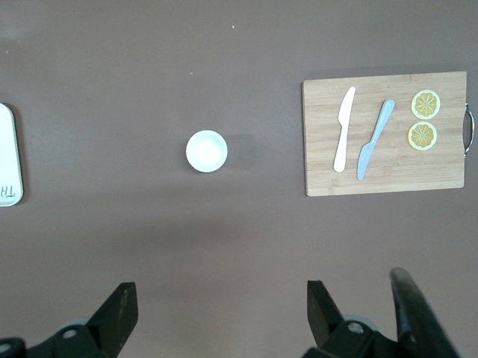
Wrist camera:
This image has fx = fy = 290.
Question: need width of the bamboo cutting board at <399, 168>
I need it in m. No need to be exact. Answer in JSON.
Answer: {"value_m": 0.32}

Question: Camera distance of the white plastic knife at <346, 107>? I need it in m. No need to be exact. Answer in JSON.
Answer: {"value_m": 0.58}

